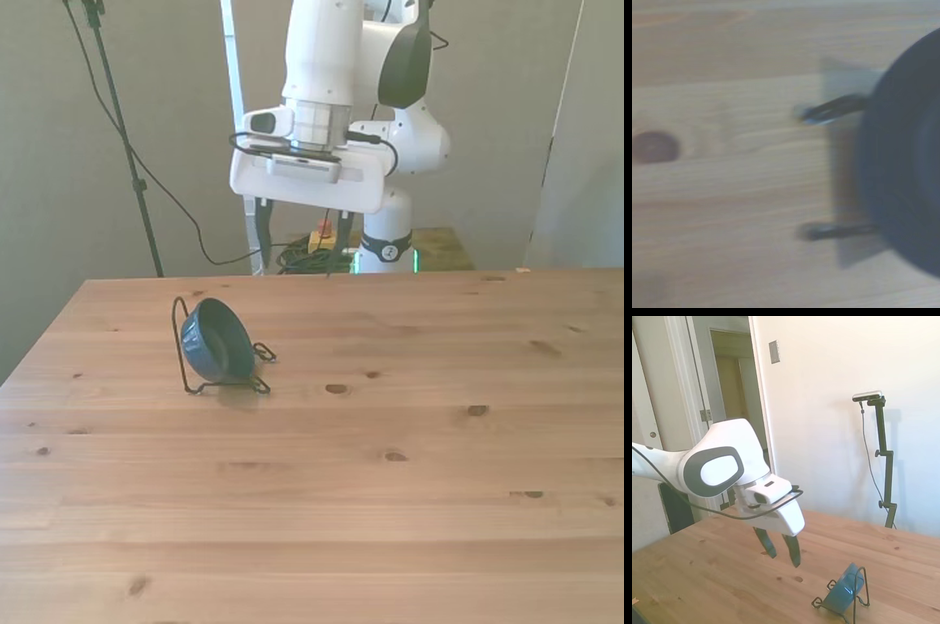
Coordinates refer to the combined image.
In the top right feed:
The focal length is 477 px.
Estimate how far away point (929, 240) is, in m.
0.28
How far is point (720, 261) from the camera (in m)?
0.28
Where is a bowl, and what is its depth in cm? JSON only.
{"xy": [938, 152], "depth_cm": 30.0}
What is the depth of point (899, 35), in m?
0.33
